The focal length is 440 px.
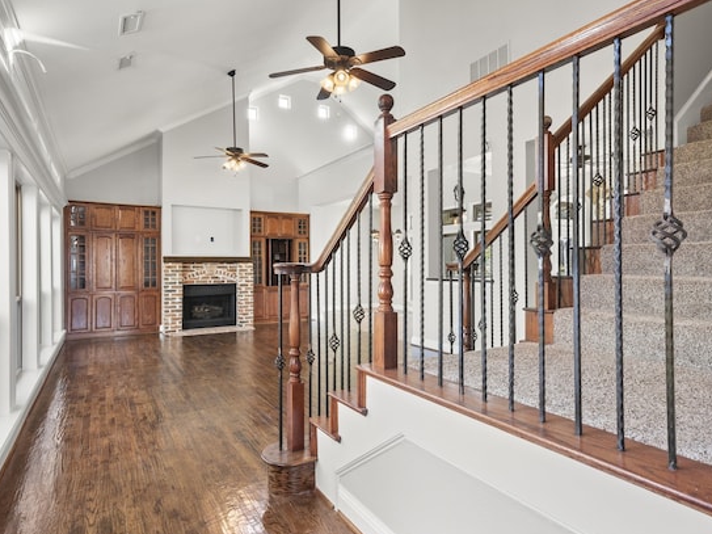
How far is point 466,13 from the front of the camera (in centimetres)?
523

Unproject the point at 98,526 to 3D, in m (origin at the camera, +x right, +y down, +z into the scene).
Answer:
(-1.22, 1.24, 2.03)

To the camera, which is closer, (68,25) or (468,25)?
(68,25)

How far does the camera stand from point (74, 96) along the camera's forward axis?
432 centimetres

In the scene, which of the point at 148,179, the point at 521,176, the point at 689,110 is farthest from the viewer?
the point at 148,179

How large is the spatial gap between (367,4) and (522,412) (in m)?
6.64

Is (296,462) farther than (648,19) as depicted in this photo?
Yes

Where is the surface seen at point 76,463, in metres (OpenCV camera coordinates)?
(-1.76, 1.24, 2.68)

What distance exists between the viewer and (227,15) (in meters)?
4.26

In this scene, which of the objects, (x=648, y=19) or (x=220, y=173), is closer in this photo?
(x=648, y=19)

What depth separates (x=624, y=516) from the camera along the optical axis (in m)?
0.97

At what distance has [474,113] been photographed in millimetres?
5103

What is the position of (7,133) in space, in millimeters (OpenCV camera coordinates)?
(-2323, -889, 2820)

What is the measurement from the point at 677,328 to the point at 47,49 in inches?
169

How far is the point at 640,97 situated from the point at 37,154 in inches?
204

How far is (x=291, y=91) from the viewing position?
964 cm

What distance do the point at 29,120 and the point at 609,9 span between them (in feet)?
16.5

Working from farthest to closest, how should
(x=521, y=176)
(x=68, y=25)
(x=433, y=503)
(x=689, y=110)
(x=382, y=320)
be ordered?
(x=521, y=176) → (x=689, y=110) → (x=68, y=25) → (x=382, y=320) → (x=433, y=503)

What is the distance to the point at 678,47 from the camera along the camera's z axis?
3.64m

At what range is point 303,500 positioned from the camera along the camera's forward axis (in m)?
2.25

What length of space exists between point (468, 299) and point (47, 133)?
496 cm

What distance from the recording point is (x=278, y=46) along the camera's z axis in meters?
6.04

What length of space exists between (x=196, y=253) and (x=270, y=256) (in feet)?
5.58
